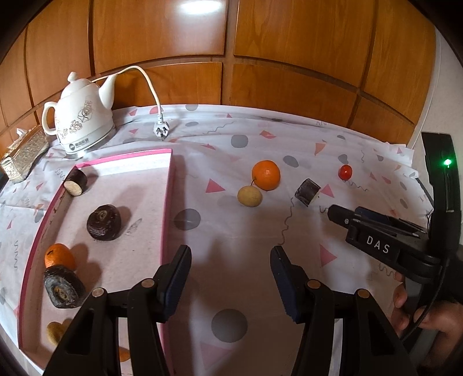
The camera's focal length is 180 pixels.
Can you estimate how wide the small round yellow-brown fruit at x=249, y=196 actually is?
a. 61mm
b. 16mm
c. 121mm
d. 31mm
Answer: d. 31mm
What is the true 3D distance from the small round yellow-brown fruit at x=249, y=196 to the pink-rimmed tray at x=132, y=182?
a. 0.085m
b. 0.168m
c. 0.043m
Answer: b. 0.168m
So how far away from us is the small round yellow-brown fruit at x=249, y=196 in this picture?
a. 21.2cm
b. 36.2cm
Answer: a. 21.2cm
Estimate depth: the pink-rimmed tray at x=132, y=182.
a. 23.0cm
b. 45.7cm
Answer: a. 23.0cm
